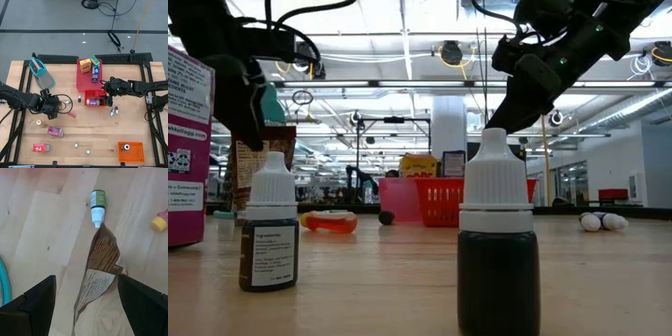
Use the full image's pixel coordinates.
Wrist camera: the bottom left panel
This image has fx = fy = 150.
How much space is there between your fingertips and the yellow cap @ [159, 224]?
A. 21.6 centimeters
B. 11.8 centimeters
B
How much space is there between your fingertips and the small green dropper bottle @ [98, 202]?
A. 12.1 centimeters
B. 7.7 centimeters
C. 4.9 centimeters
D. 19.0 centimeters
A
